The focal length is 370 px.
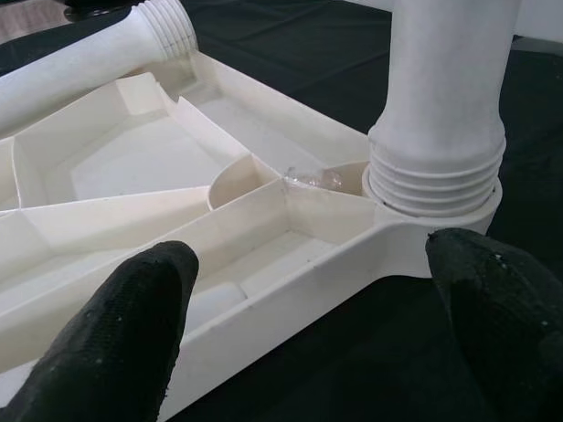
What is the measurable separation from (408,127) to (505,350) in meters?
0.101

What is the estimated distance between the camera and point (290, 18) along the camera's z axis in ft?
1.751

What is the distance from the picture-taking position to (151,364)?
0.070 m

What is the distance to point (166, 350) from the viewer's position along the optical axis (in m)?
0.078

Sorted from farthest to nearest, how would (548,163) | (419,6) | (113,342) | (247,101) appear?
(247,101) > (548,163) > (419,6) > (113,342)

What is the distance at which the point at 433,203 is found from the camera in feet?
0.513

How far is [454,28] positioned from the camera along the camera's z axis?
12.3cm

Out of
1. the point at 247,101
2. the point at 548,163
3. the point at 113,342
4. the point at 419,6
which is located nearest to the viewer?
the point at 113,342

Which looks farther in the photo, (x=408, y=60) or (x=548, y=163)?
(x=548, y=163)

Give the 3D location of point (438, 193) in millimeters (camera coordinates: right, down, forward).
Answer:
(65, -7, 153)

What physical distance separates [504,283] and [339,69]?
36.2 centimetres

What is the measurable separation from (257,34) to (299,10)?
3.55 inches

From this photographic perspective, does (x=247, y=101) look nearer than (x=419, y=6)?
No

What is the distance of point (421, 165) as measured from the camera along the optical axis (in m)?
0.150

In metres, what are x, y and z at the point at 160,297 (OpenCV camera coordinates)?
(-0.025, 0.018, 0.077)

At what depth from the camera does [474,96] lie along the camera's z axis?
135 millimetres

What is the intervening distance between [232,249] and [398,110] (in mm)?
110

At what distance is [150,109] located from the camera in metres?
0.362

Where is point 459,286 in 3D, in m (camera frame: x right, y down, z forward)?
(0.038, 0.016, 0.080)

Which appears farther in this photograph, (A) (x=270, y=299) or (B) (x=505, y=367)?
(A) (x=270, y=299)

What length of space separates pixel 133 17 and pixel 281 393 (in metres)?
0.320

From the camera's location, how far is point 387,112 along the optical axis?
15.5 centimetres

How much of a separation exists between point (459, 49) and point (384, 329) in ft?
0.390
